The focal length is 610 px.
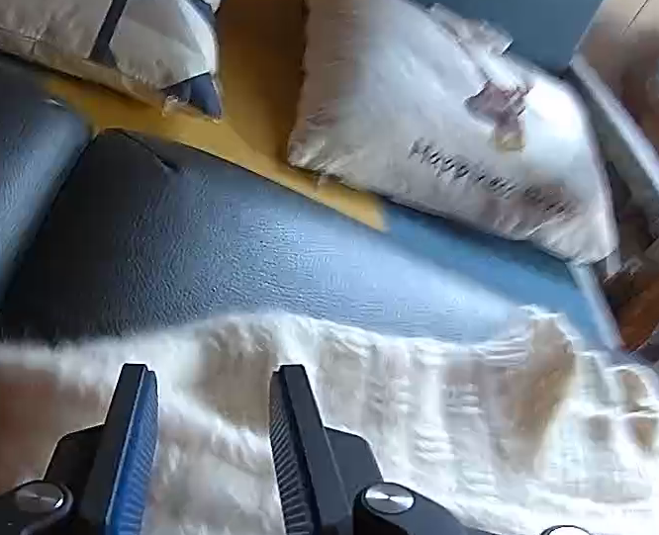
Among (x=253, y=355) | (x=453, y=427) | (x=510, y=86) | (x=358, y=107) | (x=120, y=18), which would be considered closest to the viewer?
(x=253, y=355)

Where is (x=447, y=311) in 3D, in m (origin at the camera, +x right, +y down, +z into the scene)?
(0.055, 0.020, 0.280)

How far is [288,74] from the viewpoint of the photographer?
2.510 feet

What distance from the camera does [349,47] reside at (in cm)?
67.7

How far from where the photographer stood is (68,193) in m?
0.22

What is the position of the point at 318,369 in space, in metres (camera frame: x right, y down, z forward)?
(-0.003, 0.032, 0.191)

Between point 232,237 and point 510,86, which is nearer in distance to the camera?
point 232,237

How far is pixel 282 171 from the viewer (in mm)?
620

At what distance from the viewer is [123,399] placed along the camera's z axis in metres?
0.11

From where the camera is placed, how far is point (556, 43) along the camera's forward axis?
0.92 metres

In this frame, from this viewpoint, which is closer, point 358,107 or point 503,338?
point 503,338

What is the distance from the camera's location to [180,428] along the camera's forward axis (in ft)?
0.49

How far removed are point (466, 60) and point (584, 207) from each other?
10.35 inches

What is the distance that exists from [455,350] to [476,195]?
525mm

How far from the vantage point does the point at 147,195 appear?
0.23m

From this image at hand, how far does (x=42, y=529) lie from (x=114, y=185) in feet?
0.58

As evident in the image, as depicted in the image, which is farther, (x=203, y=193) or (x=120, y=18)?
(x=120, y=18)

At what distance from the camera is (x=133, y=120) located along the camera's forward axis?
541mm

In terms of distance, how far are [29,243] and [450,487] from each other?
0.17 metres

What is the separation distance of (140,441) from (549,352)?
19.8cm

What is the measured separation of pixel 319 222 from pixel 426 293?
60mm

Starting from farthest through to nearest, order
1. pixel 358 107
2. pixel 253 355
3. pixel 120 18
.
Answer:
pixel 358 107 → pixel 120 18 → pixel 253 355

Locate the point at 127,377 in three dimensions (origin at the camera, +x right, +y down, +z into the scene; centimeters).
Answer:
(-3.9, 2.2, 11.3)
